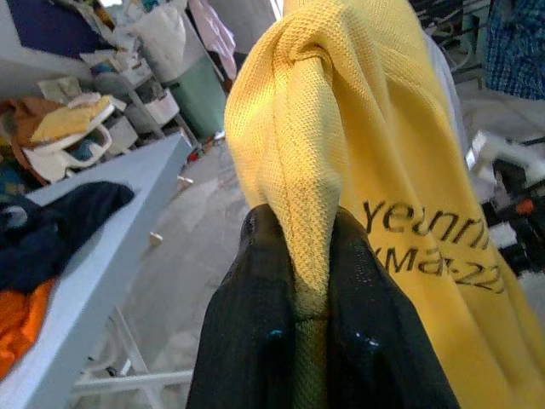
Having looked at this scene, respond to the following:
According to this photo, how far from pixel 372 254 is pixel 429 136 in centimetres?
9.8

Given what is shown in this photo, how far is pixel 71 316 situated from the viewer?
1.386ft

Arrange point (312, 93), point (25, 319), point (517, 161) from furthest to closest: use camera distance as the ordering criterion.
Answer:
point (25, 319)
point (517, 161)
point (312, 93)

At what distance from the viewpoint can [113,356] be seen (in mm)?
790

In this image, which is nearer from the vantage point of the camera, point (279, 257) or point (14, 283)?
point (279, 257)

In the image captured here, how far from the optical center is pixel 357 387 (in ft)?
0.188

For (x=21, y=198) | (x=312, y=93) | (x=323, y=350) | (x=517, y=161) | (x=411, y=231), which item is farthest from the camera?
(x=21, y=198)

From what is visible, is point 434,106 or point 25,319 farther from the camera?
point 25,319

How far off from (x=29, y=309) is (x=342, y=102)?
510 mm

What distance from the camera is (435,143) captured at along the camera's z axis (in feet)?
0.482

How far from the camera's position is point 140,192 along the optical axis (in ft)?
2.064

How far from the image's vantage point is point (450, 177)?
0.152m

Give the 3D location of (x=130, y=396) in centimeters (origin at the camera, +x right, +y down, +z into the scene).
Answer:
(-49.1, 64.5, 114.7)

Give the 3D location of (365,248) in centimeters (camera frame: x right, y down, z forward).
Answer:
(1.8, 0.9, 7.0)

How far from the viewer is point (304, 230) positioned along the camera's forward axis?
0.070m

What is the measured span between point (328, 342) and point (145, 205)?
57.7cm

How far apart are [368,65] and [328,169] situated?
55mm

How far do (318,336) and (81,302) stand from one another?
1.517 feet

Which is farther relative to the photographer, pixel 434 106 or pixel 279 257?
pixel 434 106

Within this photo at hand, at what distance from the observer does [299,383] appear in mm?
65

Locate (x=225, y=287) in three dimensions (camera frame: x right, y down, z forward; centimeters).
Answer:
(-1.0, 1.6, 6.5)

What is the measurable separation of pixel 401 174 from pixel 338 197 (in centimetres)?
5.5

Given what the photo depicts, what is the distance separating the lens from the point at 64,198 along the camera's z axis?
2.082ft
